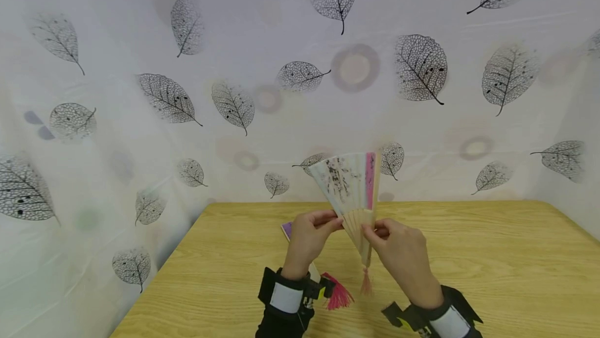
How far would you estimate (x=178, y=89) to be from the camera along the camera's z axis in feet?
1.851

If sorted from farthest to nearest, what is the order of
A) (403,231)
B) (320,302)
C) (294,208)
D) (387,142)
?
(294,208), (387,142), (320,302), (403,231)

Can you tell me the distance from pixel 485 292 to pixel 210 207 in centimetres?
73.2

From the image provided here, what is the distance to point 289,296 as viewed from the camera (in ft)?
1.008

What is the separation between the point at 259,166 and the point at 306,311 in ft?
1.433

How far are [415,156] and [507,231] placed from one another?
28.2 cm

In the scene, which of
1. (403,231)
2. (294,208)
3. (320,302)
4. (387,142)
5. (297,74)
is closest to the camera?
(403,231)

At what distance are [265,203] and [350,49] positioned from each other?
0.529 m

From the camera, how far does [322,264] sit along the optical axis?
53.2cm

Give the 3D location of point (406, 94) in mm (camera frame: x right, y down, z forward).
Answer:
(231, -178, 507)

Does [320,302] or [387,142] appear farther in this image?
[387,142]

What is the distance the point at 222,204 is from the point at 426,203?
0.636 m

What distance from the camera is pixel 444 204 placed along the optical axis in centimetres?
66.3

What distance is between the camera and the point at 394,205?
2.229 feet

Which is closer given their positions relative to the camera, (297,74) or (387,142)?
(297,74)

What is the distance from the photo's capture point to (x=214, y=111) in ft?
1.889

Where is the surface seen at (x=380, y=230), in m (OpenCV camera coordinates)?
(0.131, 0.111, 0.379)

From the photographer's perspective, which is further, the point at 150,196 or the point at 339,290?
the point at 150,196

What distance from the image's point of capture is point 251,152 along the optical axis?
0.648 meters

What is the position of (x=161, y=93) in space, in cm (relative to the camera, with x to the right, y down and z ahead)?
(-33.6, -20.3, 55.3)

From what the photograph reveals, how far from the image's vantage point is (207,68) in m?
0.518

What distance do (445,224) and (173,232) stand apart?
2.471ft

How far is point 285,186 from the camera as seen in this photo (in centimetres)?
71.2
